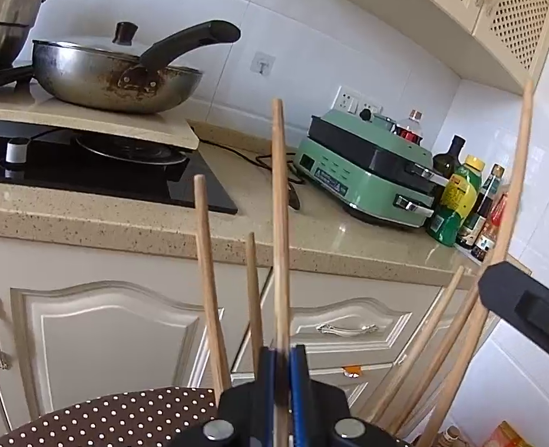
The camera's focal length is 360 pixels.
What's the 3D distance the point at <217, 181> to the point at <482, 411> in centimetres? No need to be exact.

around 101 cm

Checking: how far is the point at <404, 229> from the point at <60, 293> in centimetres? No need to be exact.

around 71 cm

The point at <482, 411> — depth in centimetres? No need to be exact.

around 87 cm

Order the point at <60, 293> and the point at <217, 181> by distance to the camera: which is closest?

the point at <60, 293>

